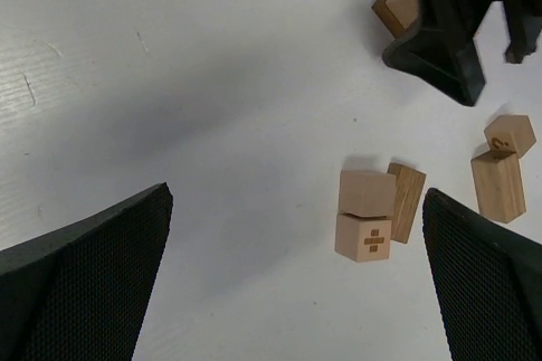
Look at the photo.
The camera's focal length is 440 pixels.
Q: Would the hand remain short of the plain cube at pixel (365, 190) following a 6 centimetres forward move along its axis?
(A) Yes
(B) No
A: A
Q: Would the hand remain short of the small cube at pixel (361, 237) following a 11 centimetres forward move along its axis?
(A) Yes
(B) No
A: B
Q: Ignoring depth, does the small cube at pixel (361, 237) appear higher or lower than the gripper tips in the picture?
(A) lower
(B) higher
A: A
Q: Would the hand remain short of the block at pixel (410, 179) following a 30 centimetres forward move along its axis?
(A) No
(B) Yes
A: A
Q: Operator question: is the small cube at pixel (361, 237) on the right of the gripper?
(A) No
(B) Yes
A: B
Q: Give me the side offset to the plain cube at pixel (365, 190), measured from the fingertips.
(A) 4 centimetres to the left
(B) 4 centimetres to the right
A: B
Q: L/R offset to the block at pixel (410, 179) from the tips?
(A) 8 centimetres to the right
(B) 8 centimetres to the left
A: A
